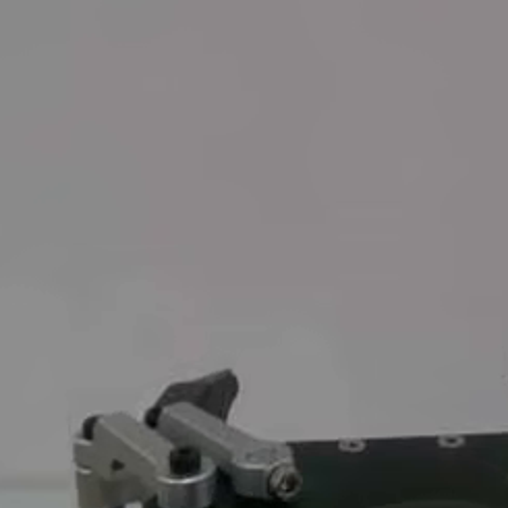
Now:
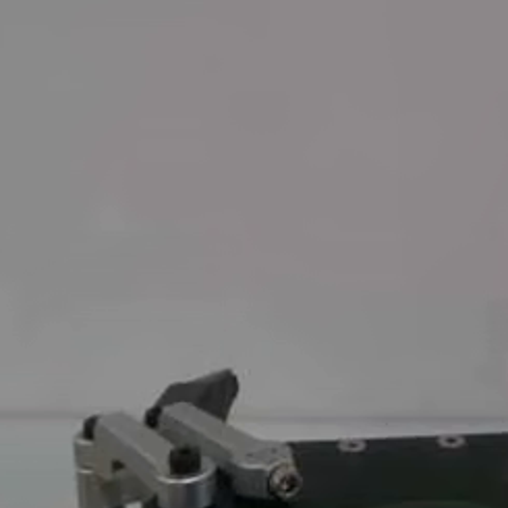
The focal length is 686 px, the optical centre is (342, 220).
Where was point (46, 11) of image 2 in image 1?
[86, 72]
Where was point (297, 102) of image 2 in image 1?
[344, 153]
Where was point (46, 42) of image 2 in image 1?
[87, 103]
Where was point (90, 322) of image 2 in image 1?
[137, 385]
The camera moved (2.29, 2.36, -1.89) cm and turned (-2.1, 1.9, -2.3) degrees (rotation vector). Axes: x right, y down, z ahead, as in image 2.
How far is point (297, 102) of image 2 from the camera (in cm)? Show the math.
Match in image 1: (344, 153)
Lens distortion: small
Without the rotation = (344, 153) rotated by (2.1, -1.9, 2.3) degrees = (324, 127)
Parallax in x = 324 - 297 = 27 px
Pixels from centre = 324 - 342 = -18 px
Depth = (focal length * move right - pixels from centre * move ahead) / parallax = (686 * 2.29 - (-18) * (-1.89)) / 27 = (1570.94 - 34.02) / 27 = 1536.92 / 27 = 56.9 cm
